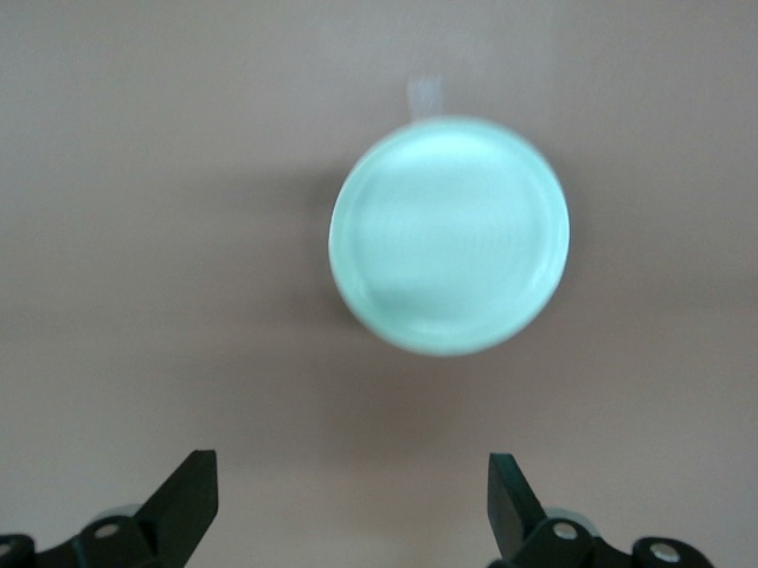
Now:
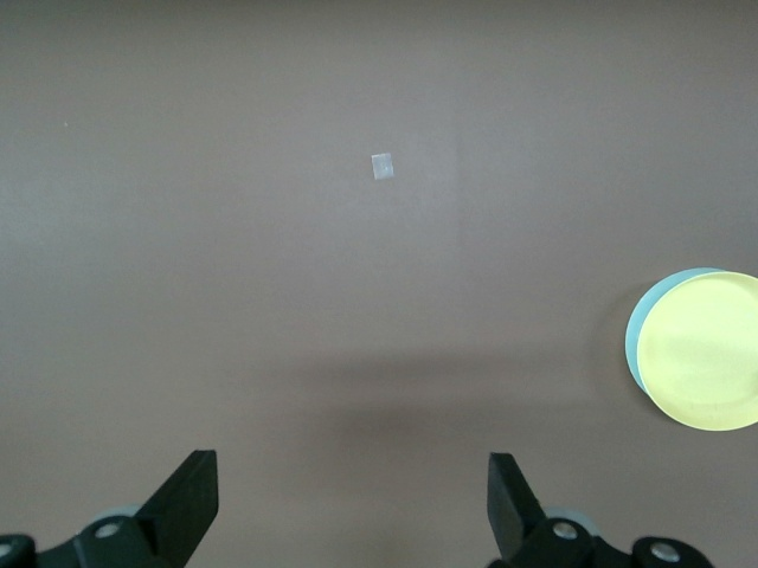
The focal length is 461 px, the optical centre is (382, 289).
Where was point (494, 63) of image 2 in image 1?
out of view
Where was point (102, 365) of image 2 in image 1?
[17, 407]
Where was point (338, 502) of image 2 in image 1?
[355, 549]
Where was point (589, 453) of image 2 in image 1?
[670, 497]
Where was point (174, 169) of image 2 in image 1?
[68, 121]
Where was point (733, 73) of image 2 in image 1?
out of view
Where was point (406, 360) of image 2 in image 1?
[449, 399]
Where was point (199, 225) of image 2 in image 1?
[127, 214]
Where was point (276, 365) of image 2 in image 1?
[267, 405]
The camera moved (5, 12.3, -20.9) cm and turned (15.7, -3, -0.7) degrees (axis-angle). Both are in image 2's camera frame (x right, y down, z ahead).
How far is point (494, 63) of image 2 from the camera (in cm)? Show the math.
Match in image 1: out of view, so can't triangulate
Depth: about 54.1 cm
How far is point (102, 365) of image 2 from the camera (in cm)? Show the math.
Match in image 1: (17, 407)
Lens distortion: small
Corrected for the turn = (17, 407) rotated by (-15.7, 3, 0.7) degrees = (14, 542)
Parallax in y = 542 - 365 = 177 px
Pixels from centre = 542 - 289 = 253 px
Depth = (focal length * move down - pixels from centre * move ahead) / parallax = (461 * 12.3 - 253 * (-20.9)) / 177 = (5670.3 - (-5287.7)) / 177 = 10958 / 177 = 61.9 cm
